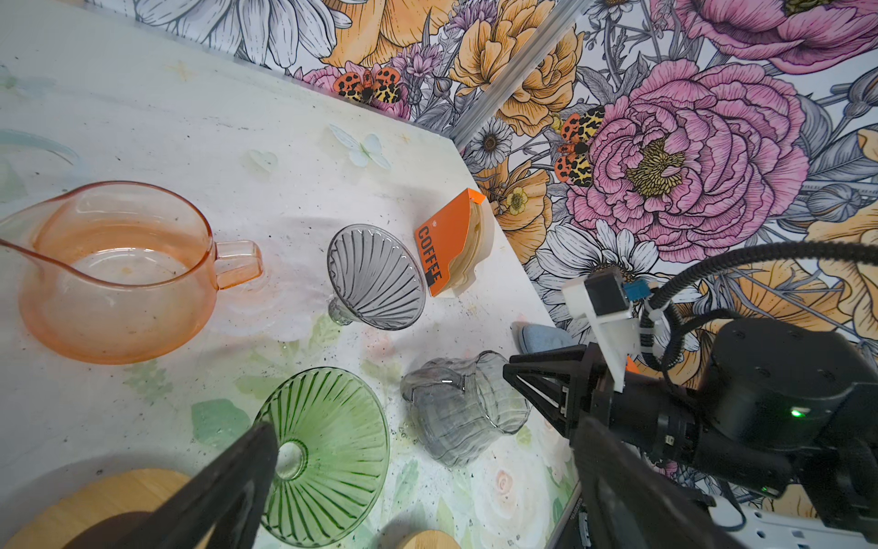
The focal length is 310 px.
Measured left/right from the fingertips, the jug located at 129,267 sits two hundred thirty-eight millimetres to the left.
The gripper's remaining advance to be level with the jug located at 129,267 is one hundred sixty-two millimetres.
